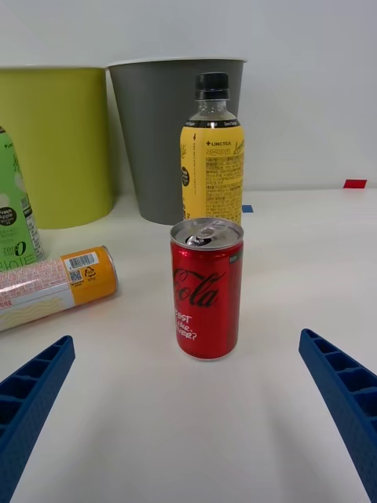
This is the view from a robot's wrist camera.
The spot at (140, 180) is 0.068 m above the table.
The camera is 0.196 m above the table.
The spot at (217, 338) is 0.026 m above the table.
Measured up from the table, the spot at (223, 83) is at 0.198 m.
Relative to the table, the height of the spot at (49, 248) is 0.000 m.
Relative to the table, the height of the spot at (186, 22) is 0.288 m.
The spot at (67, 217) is 0.018 m above the table.
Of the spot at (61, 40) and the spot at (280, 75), the spot at (61, 40) is higher.
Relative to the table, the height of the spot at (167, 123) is 0.154 m.
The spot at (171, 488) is 0.000 m above the table.
